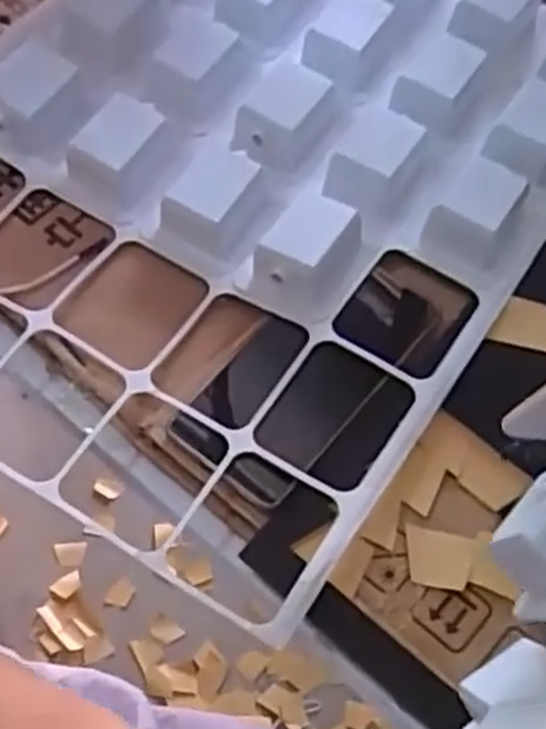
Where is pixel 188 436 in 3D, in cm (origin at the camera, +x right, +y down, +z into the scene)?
(-4.6, 4.0, 46.0)

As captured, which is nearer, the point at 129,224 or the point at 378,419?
the point at 378,419

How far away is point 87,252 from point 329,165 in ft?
0.513

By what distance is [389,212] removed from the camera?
0.537m

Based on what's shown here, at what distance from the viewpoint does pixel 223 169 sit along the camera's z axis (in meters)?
0.527

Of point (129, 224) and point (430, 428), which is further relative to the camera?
point (129, 224)

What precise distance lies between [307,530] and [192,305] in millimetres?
155

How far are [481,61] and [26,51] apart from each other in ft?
0.952

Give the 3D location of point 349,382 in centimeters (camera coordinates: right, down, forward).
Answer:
(4.3, 1.1, 48.0)

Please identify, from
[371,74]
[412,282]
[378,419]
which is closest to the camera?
[378,419]

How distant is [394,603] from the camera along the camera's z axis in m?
0.427

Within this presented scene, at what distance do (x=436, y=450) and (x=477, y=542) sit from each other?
0.055 meters

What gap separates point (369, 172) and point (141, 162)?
5.41 inches

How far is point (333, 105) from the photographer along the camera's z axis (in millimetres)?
561

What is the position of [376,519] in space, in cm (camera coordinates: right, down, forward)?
(5.6, 8.3, 44.5)

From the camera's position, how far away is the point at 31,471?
105.2 cm

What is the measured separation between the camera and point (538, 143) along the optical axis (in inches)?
21.60

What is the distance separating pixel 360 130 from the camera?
560 mm

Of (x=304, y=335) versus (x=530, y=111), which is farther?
(x=530, y=111)

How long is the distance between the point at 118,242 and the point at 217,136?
0.312 feet

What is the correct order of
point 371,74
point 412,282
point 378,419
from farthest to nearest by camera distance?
1. point 371,74
2. point 412,282
3. point 378,419

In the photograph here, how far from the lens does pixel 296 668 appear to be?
0.983 m

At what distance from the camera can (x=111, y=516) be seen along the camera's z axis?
3.497 feet
